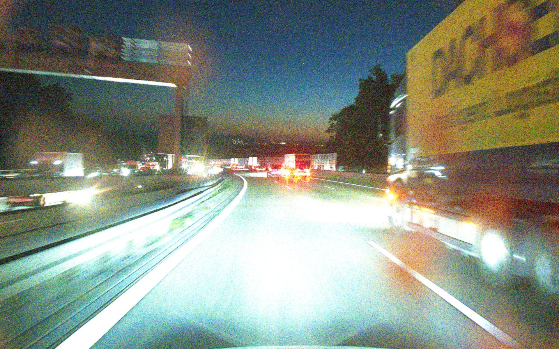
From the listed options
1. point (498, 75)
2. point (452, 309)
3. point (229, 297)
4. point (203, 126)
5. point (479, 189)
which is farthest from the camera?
point (203, 126)

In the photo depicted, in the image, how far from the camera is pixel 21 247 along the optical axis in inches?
172

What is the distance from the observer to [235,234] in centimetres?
1150

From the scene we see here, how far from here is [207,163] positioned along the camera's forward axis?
35807 mm

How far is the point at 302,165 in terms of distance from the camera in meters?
74.9

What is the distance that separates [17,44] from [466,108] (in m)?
20.0

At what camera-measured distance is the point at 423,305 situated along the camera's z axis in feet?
17.9

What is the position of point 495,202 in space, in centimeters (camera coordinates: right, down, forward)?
(356, 50, 792)

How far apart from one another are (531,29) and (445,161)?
296cm

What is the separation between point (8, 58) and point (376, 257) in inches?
762

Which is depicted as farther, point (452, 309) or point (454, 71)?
point (454, 71)

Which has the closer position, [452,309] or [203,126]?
[452,309]

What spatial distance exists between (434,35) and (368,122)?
65.8 metres

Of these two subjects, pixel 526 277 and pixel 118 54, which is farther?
pixel 118 54

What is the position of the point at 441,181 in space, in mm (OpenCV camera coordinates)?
(2741, 169, 8183)

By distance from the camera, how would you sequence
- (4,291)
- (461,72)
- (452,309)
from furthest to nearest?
(461,72) > (452,309) > (4,291)

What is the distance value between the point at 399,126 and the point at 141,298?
704 centimetres

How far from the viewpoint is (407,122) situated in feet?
34.8

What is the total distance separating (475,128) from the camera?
22.6 feet

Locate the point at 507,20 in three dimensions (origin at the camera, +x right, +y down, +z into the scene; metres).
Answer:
(2.80, -1.81, 5.89)

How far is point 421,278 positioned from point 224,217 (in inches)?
383

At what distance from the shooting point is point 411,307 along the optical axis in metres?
5.37

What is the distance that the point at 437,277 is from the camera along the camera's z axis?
270 inches
